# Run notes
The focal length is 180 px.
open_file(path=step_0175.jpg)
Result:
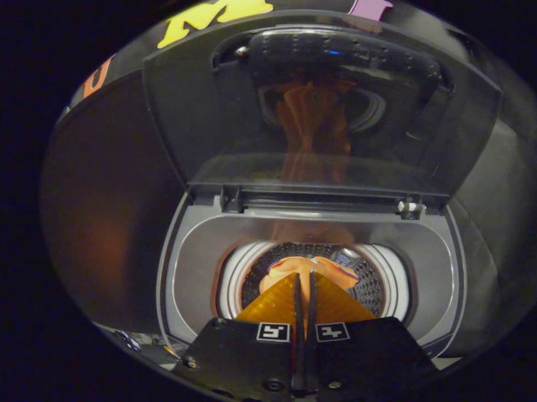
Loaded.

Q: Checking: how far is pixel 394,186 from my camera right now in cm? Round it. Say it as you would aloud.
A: Seventeen centimetres.
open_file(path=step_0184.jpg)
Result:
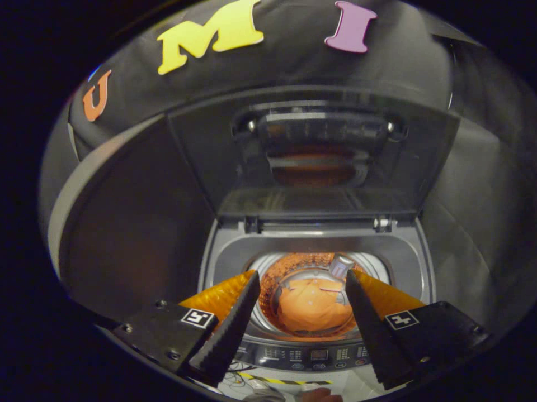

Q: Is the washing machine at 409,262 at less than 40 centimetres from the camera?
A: Yes.
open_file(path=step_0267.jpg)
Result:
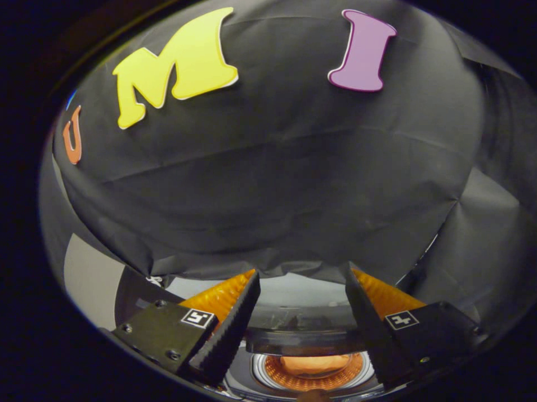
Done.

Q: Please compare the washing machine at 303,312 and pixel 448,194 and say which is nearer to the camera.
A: The washing machine at 303,312.
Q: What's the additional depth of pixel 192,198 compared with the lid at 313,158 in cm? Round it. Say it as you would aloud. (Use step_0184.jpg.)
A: Thirteen centimetres.
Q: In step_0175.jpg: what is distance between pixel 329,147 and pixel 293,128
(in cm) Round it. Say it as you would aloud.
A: Four centimetres.
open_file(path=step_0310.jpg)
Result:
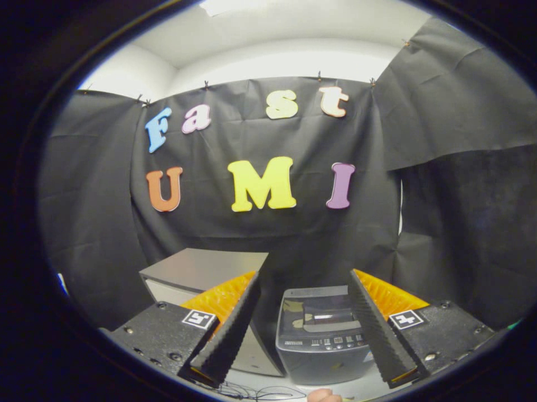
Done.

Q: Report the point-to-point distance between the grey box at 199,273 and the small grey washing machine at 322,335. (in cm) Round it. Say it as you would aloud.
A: Forty-three centimetres.
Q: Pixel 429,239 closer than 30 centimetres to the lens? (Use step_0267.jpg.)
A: No.
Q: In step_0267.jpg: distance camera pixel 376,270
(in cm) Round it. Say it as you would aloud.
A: Sixty-five centimetres.
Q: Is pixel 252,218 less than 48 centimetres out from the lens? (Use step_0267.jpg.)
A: No.
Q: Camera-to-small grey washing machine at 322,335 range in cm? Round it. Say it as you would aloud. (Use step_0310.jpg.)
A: Thirty-eight centimetres.
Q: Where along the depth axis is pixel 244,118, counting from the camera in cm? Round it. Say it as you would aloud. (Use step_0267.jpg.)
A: Thirty-six centimetres.
